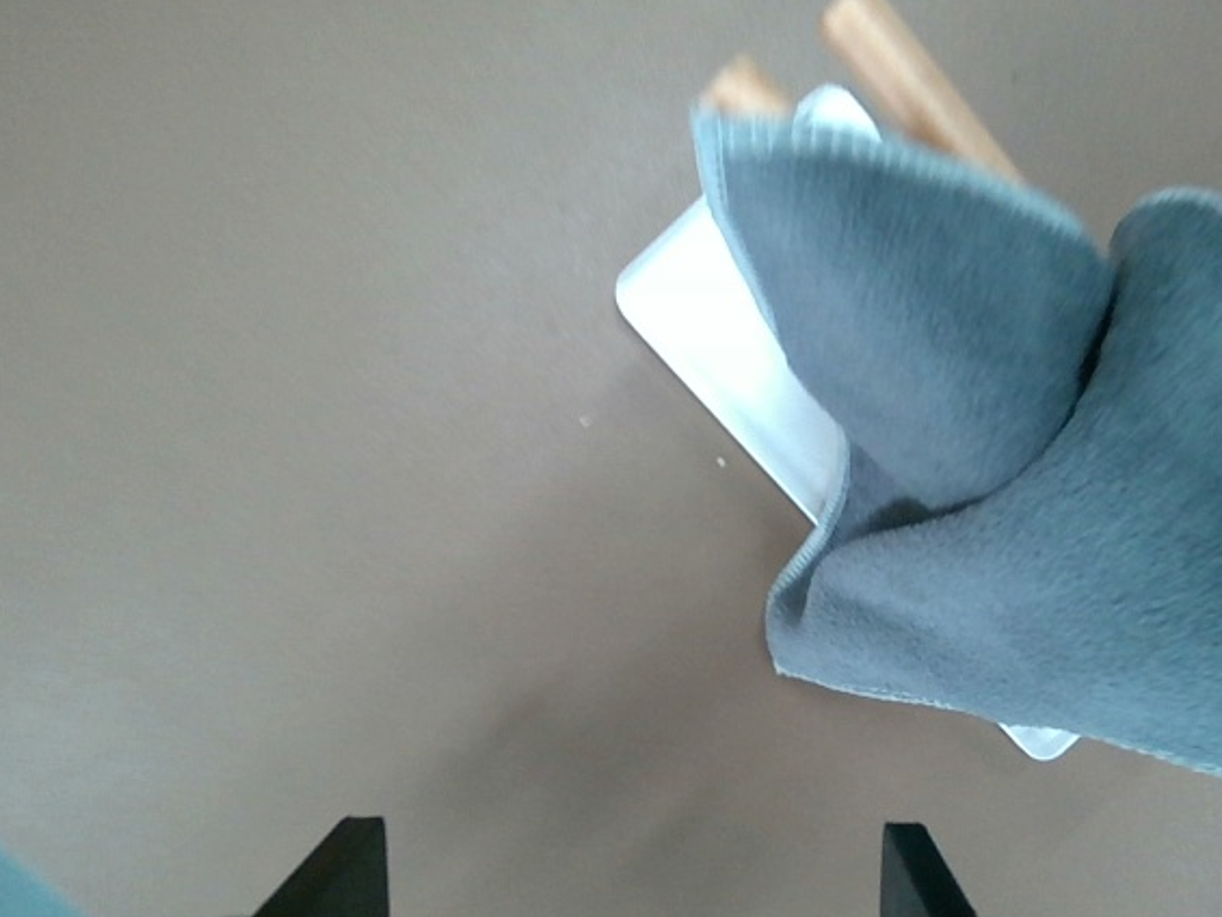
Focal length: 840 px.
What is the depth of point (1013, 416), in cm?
16.6
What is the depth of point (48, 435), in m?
0.280
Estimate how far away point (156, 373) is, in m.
0.280
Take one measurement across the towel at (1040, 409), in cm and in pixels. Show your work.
True size ≈ 11.6 cm
Endpoints: (987, 718), (1074, 217)
Size in the image = √((1074 − 987)² + (718 − 217)²) = 508 px
